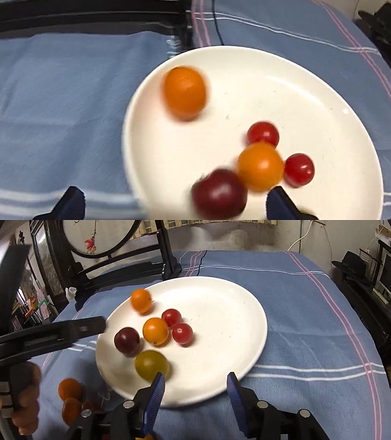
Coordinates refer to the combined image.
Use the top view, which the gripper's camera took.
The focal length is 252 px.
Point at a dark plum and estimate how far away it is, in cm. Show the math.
Position in the image: (220, 194)
Edge pixels: (195, 213), (242, 182)
Span in the image = sqrt((242 - 195)^2 + (213 - 182)^2) = 56 px
True span ≈ 3.8 cm
Distance = focal length * true span / span in the image = 252 * 3.8 / 56 = 17.1 cm
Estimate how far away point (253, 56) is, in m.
0.281
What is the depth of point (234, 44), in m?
0.348
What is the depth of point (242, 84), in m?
0.276
